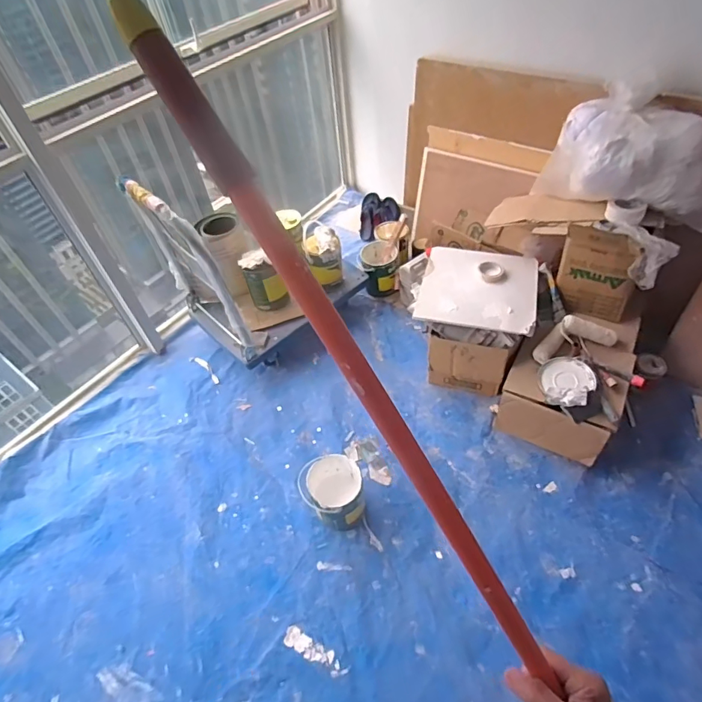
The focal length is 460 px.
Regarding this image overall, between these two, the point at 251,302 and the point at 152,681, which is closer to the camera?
the point at 152,681

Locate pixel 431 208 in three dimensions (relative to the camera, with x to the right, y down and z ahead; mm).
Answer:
(386, -682, 2184)

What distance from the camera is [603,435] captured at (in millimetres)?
1461

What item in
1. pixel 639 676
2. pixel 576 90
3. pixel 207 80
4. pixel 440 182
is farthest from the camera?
pixel 440 182

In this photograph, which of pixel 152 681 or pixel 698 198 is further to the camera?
pixel 698 198

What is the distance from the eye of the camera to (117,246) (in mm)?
1717

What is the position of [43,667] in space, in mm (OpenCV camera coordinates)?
(-904, 931, 1344)

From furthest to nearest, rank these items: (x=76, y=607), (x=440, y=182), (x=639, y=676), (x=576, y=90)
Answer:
1. (x=440, y=182)
2. (x=576, y=90)
3. (x=76, y=607)
4. (x=639, y=676)

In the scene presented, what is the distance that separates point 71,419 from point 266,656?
123.3 centimetres

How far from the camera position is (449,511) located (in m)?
0.363

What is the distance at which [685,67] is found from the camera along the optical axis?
149.3cm

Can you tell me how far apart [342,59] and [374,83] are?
0.638 feet

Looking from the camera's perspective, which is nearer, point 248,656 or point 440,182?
point 248,656

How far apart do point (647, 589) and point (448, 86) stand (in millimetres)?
1966

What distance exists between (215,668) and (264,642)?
14.5 cm

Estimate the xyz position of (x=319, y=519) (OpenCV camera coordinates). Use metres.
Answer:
(-0.105, 0.563, 1.526)

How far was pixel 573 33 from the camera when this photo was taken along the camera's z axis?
1682mm

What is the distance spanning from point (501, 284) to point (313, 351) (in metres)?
0.827

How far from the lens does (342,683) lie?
1.248 meters

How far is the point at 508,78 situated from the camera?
5.700 feet

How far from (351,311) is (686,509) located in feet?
4.767

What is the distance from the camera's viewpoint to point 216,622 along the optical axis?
53.97 inches

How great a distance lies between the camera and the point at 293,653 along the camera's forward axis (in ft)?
4.281
